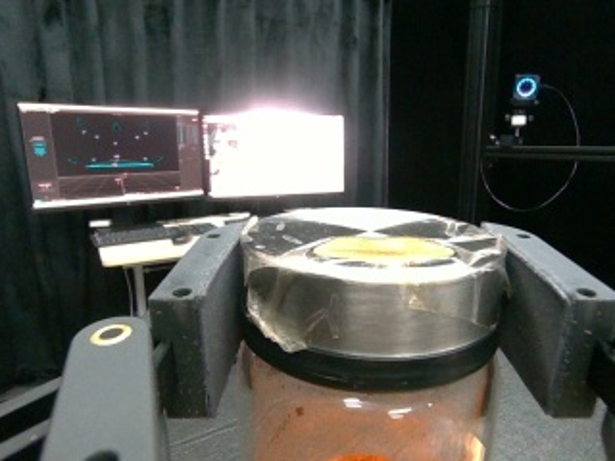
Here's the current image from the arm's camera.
<question>Edge to edge, how wide is the monitor at (x=112, y=156)?
Options: 1.3 m | 0.4 m | 0.2 m | 0.7 m</question>
<answer>0.4 m</answer>
<question>In this picture, how far from the camera is the monitor at (x=112, y=156)?
Options: 0.8 m | 1.6 m</question>
<answer>1.6 m</answer>
